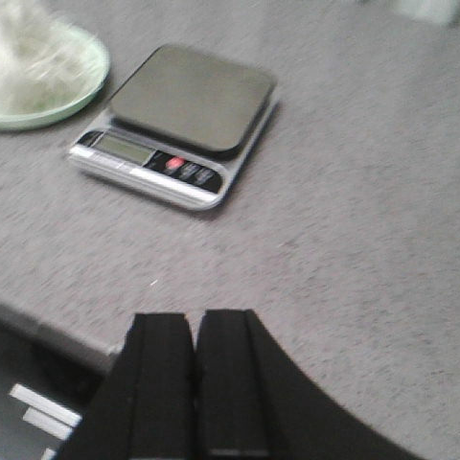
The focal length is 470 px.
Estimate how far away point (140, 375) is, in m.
0.088
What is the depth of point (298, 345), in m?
0.335
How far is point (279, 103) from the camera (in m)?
0.530
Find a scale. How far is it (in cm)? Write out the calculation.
Position in the image: (174, 134)
Opposite edges: (111, 98), (251, 149)
Size in the image = √((251 − 111)² + (149 − 98)²) = 149 px
Real size ≈ 14.2 cm
Depth = focal length × real size ÷ size in the image = 470 × 14.2 ÷ 149 = 44.8 cm
